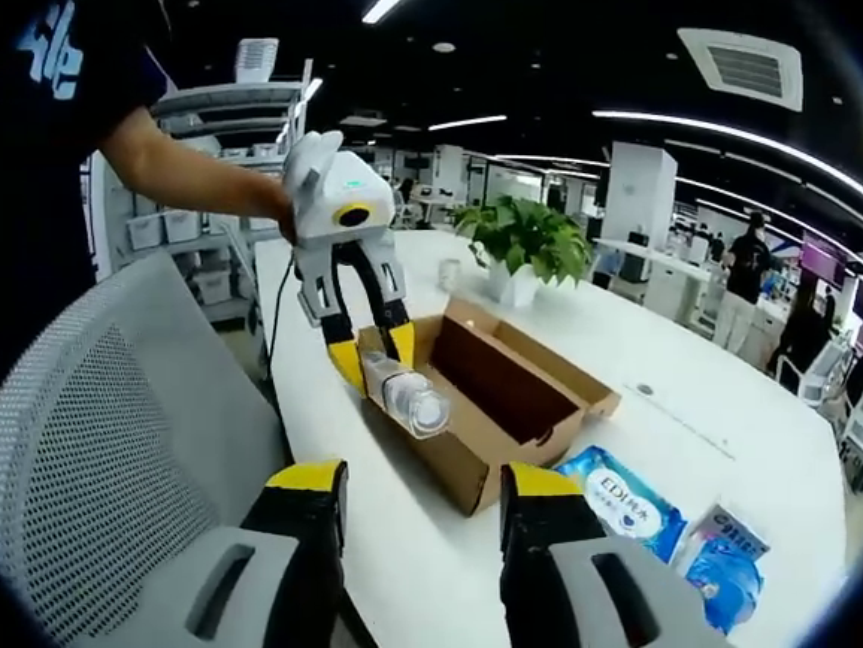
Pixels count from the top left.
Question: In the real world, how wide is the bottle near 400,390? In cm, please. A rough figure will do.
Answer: 3

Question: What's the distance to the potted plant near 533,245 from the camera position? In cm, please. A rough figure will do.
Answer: 74

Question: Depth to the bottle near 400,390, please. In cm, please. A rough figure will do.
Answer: 19

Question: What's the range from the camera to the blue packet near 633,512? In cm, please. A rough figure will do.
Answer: 23

